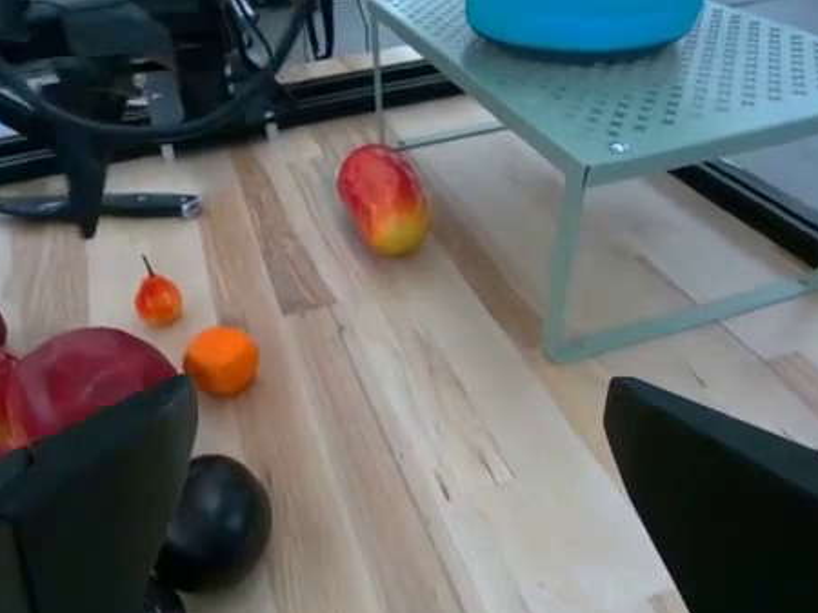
Which way should the end effector shift to line up with the blue bowl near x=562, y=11, left or right? Right
Give me the fingertip distance to the perforated metal stand near x=757, y=86. About 12.7 in
Depth estimate for the blue bowl, please. About 12.6 in
Up or down from the gripper's aim in the wrist cam: how far to the blue bowl? Up by 3.6 in
